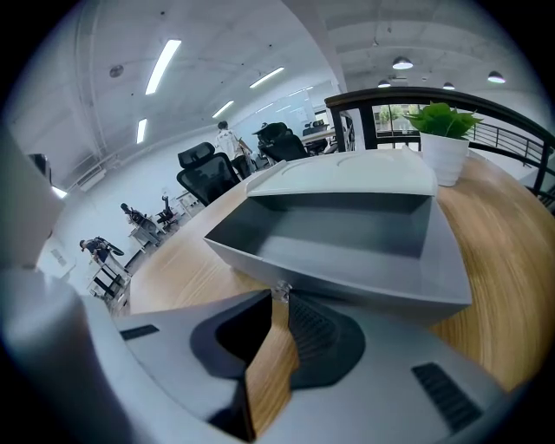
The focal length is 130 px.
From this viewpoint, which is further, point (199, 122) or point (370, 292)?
point (199, 122)

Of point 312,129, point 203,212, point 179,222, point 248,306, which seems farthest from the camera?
point 179,222

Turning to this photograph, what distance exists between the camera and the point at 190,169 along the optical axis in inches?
37.80

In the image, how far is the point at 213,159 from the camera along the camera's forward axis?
107.9 centimetres

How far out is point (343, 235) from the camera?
16.0 cm

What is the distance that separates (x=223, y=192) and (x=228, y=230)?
43.92 inches

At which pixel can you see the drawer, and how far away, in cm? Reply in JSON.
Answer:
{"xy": [347, 233], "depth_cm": 16.0}

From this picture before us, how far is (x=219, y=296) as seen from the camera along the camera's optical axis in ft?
0.52

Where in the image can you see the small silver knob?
(280, 293)

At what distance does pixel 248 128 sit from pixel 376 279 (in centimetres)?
595.9

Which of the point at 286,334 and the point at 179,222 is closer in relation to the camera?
the point at 286,334

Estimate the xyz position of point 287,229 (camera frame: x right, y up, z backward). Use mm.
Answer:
(14, -5, -208)

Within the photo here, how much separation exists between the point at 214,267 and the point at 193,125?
20.896 ft

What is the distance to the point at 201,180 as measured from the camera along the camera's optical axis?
1022mm

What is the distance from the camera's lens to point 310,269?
144 mm

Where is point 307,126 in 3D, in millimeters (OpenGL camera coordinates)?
(942, 3339, -3659)

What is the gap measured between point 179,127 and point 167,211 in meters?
3.20

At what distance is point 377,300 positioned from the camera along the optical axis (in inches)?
3.11

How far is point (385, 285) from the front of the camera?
0.10 meters
